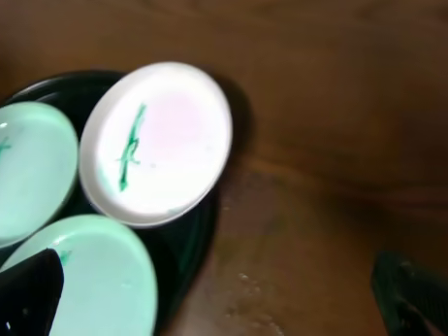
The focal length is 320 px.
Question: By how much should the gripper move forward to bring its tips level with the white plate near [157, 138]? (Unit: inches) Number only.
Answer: 10.3

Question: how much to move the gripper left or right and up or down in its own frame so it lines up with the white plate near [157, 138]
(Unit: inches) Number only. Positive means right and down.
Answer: -2.5, 2.1

